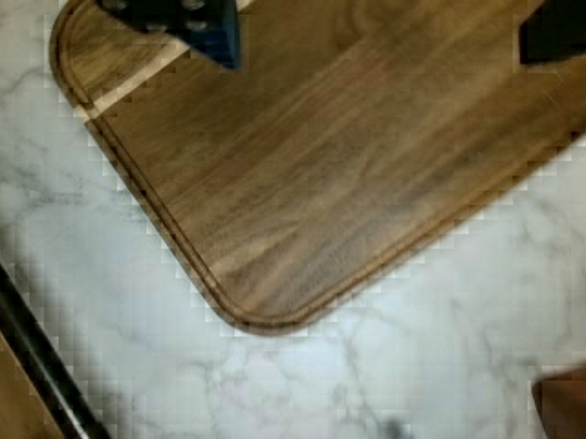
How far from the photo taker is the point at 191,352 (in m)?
0.430

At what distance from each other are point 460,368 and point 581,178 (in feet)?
0.537

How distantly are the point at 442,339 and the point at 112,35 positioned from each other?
33.9 cm

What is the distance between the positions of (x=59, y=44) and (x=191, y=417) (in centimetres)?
30.6

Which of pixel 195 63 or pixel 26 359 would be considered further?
pixel 195 63

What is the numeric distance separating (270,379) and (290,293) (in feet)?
0.227

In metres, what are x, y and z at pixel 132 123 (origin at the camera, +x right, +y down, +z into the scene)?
(-0.122, -0.073, 0.426)

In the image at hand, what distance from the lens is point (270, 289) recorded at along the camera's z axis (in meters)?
0.415

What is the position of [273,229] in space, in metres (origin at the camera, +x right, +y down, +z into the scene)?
(-0.014, 0.007, 0.417)

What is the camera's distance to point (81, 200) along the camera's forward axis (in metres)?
0.438

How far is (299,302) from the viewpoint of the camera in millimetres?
413

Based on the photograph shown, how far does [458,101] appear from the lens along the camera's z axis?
1.367 feet

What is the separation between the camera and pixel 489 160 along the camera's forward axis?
1.359 ft

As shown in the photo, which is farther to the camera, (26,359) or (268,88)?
(268,88)

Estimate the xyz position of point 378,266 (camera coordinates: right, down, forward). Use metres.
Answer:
(0.061, 0.034, 0.413)

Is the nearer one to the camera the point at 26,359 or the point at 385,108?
the point at 26,359

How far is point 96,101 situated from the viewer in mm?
428

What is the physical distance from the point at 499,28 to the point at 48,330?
408 mm

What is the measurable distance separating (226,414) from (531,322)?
0.770 ft

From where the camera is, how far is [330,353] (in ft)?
1.397

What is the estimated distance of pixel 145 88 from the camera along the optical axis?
0.426 metres
